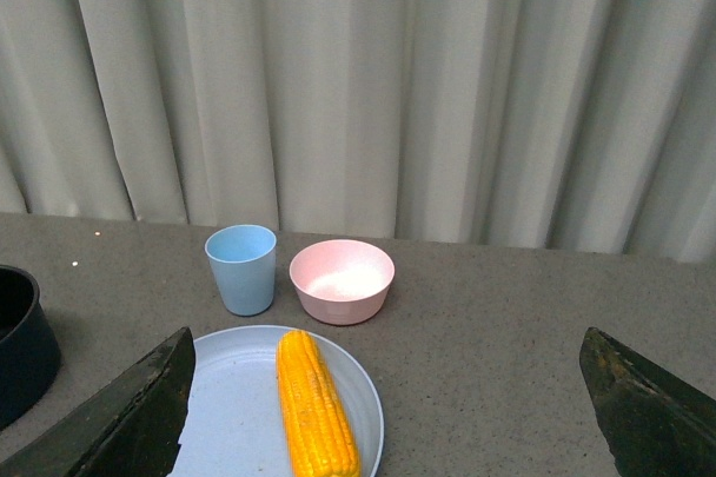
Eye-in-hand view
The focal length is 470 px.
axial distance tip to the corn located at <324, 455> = 13.2 centimetres
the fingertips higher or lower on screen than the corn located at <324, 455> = Higher
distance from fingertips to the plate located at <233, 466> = 33.2 centimetres
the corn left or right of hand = Left
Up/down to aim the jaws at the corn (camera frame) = Down
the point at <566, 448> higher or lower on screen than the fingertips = Lower
